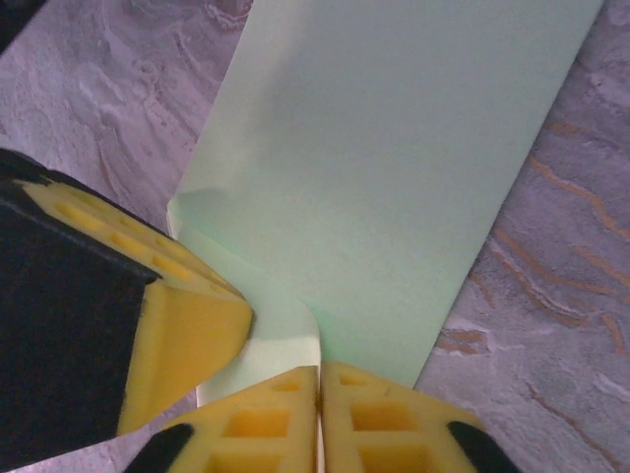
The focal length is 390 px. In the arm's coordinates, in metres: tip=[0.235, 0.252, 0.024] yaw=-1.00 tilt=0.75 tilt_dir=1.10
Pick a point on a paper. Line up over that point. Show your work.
Paper: pixel (368, 135)
Spot straight below the gripper: (336, 375)
Offset right in the image ≈ 0.013 m
Offset up in the image ≈ 0.064 m
Image right, in the arm's axes = (cos(yaw), sin(yaw)) = (cos(-1.00), sin(-1.00)) = (0.540, -0.841)
Image up, in the arm's axes = (-sin(yaw), cos(yaw)) = (0.841, 0.540)
Move = offset right · image right + offset up · image up = 0.013 · (0.540, -0.841) + 0.064 · (0.841, 0.540) = (0.061, 0.024) m
Target = tip + move = (0.235, 0.252) + (0.061, 0.024) = (0.296, 0.276) m
Distance to move = √(0.061² + 0.024²) = 0.066 m
Lined up before the move (within 0.02 m)? 0.066 ≥ 0.02, so no
